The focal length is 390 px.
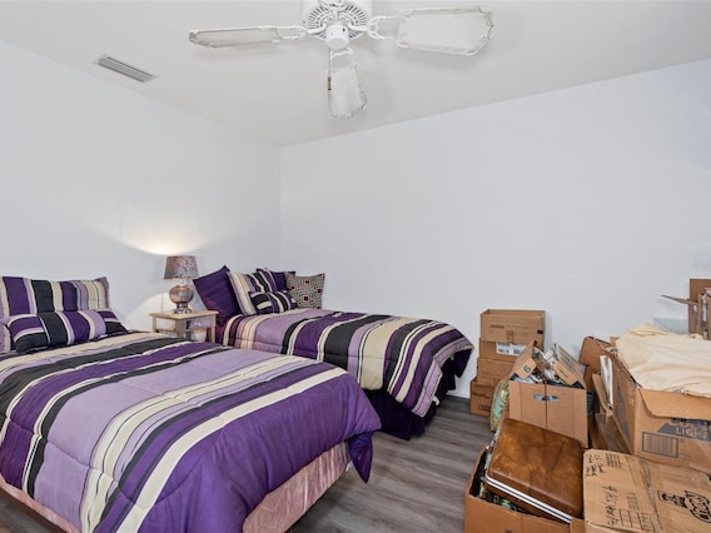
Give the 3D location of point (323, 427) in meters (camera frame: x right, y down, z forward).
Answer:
(-0.14, 0.69, 1.65)

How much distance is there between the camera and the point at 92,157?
2.77m

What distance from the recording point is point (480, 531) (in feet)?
5.18

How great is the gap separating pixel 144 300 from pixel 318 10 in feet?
8.54

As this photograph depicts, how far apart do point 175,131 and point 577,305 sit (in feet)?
12.1

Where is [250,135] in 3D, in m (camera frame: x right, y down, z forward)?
(-1.16, -1.45, 4.23)

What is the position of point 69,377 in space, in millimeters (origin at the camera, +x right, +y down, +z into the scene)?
(-1259, 487, 1646)

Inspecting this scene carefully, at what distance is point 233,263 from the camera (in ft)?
13.2

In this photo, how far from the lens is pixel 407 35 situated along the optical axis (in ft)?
5.54

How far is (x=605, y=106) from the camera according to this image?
120 inches

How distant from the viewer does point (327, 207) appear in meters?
4.37

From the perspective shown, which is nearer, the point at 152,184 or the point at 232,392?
the point at 232,392

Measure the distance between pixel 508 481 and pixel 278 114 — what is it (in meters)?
3.34

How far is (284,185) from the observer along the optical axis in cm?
469

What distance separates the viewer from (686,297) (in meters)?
2.82

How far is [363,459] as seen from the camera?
195 centimetres

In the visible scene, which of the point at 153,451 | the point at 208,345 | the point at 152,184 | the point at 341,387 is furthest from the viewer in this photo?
the point at 152,184

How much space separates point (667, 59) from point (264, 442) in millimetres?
3456

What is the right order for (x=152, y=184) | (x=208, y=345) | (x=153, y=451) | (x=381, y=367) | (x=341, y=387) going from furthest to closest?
(x=152, y=184)
(x=381, y=367)
(x=208, y=345)
(x=341, y=387)
(x=153, y=451)

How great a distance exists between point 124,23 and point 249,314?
2.32 meters

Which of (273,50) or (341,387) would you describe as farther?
(273,50)

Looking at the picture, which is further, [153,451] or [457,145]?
[457,145]

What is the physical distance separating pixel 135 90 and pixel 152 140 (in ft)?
1.28
